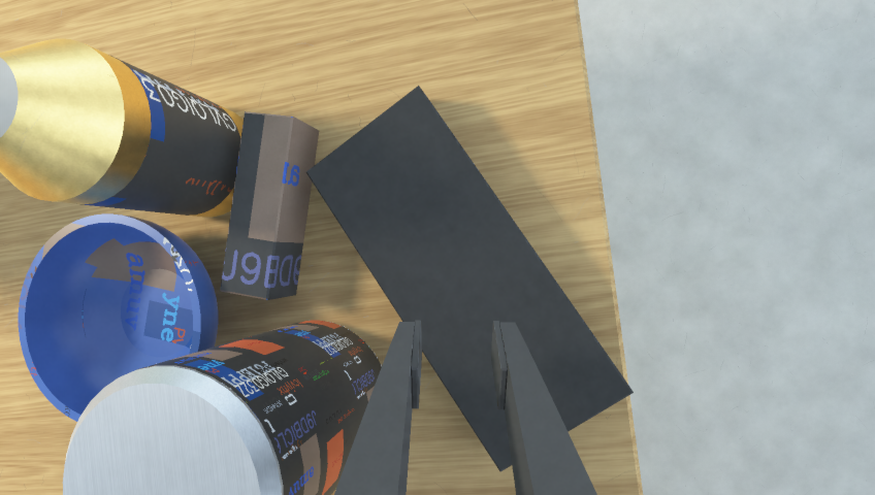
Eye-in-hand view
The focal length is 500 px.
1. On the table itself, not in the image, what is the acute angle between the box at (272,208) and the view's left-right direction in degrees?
82
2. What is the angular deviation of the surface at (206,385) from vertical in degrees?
45
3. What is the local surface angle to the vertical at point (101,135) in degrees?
34
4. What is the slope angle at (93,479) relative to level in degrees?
0
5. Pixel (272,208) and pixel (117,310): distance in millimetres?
120
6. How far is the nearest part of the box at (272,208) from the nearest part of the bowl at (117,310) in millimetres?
5
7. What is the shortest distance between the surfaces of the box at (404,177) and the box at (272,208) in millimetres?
6
